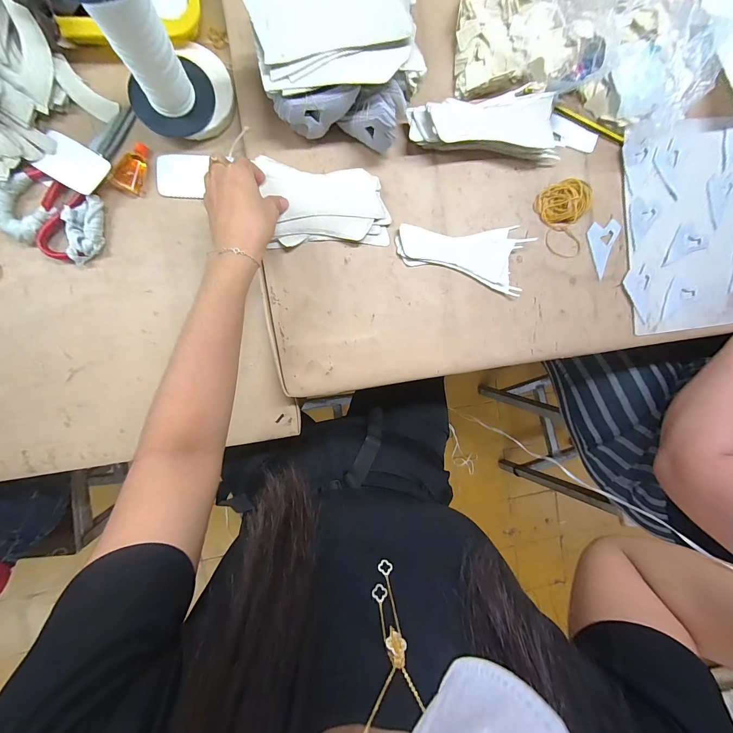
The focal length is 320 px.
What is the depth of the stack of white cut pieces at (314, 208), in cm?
40.4
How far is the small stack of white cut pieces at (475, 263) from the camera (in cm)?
43.4
